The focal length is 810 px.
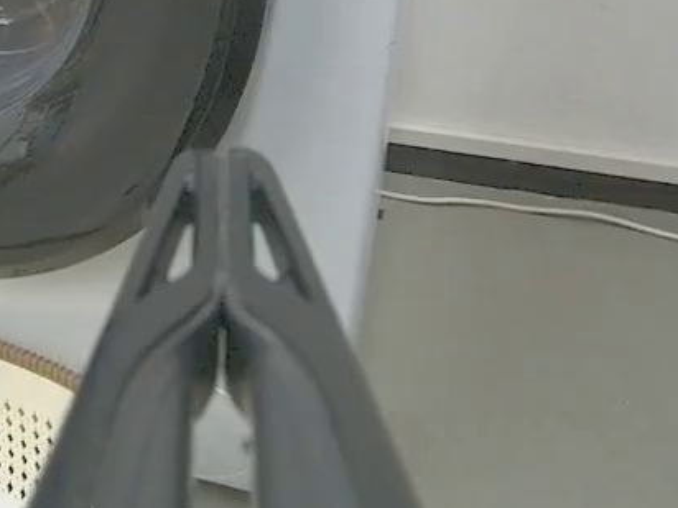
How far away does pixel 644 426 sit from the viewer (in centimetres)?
81.7

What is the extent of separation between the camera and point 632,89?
99.8cm

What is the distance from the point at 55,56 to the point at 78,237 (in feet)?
0.365

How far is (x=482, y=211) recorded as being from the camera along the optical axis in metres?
1.071

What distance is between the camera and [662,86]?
39.00 inches

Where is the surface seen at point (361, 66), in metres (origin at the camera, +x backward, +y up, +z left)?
(-0.429, 0.100, -0.012)

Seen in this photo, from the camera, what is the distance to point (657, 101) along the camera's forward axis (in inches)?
39.47

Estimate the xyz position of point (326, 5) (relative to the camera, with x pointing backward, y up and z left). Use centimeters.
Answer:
(-41.1, 12.8, 0.6)

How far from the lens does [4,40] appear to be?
482 millimetres

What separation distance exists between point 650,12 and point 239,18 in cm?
70.6

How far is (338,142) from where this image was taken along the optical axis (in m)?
0.459

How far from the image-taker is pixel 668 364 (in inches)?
34.76

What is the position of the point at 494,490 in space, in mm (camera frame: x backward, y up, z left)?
(-741, -194, -125)

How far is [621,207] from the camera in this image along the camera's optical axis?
1.082 metres

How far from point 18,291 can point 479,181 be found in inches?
26.76
